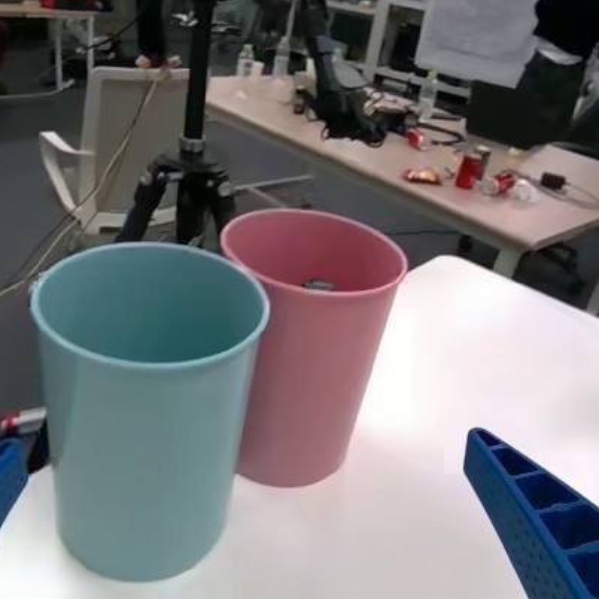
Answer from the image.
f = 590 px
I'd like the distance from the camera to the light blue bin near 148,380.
Estimated at 0.35 m.

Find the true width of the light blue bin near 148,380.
Approximately 0.14 m.

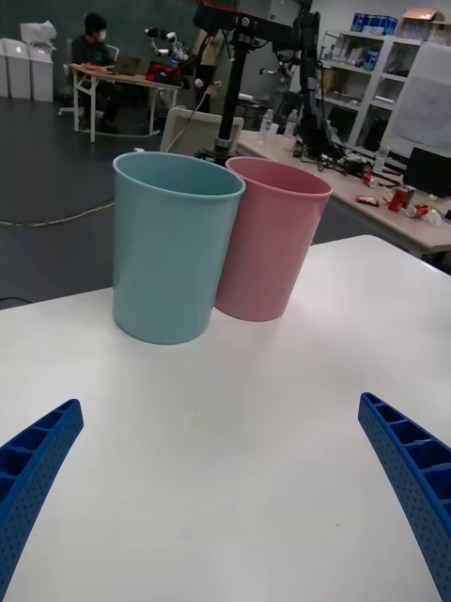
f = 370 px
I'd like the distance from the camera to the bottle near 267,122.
Estimated at 2.53 m.

